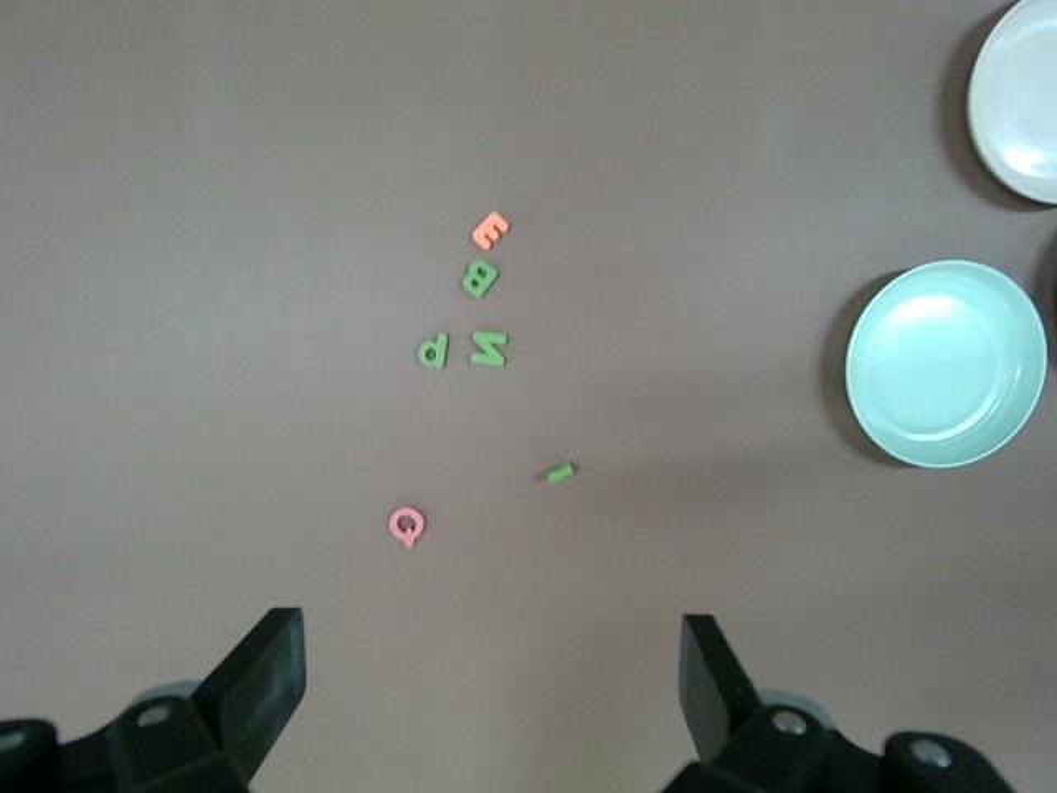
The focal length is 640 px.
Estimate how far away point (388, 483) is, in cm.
62.3
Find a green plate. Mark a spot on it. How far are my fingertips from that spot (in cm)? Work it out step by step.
Where the fingertips would meet: at (493, 645), depth ≈ 16.4 cm
Green plate: at (945, 372), depth ≈ 62.9 cm
Ahead = object depth - fingertip depth = 62.9 - 16.4 = 46.5 cm
Right of the fingertips ≈ 41.8 cm
Down from the fingertips ≈ -9.3 cm
Distance = √(ahead² + right² + down²) = √(46.5² + 41.8² + (-9.3)²) = 63.2 cm
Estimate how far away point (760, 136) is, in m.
0.608
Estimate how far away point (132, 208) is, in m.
0.590
